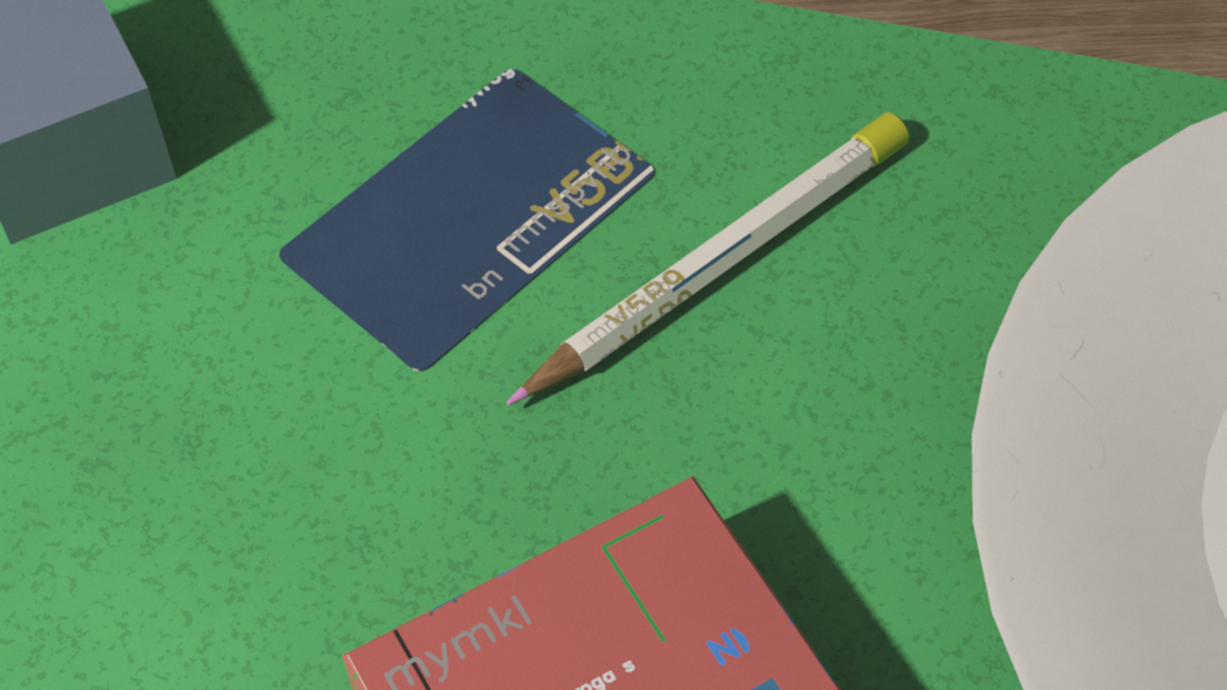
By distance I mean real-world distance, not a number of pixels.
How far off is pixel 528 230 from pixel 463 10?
0.262ft

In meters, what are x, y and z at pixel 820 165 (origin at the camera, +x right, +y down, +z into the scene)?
(0.053, -0.046, 0.527)

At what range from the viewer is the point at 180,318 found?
0.516m

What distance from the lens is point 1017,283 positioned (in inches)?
20.35

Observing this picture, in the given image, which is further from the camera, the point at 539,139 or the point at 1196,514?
the point at 539,139

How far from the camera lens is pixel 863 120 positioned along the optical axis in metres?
0.547

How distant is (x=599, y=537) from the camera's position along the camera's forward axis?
1.468 feet

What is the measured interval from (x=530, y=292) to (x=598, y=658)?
4.67 inches

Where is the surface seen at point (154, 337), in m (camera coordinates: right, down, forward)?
(-0.114, -0.002, 0.513)

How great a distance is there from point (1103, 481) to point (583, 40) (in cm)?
19.1

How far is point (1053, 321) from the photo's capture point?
0.488m

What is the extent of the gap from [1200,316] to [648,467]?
139mm

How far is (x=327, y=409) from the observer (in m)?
0.500

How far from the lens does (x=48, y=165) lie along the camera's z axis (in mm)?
515

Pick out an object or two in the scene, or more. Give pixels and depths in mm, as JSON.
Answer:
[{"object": "pencil", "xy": [719, 254], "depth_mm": 512}]

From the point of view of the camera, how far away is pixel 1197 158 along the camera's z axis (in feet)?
1.685

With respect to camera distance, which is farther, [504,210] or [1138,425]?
[504,210]

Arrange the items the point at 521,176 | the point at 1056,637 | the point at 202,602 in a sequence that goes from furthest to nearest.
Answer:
the point at 521,176, the point at 202,602, the point at 1056,637
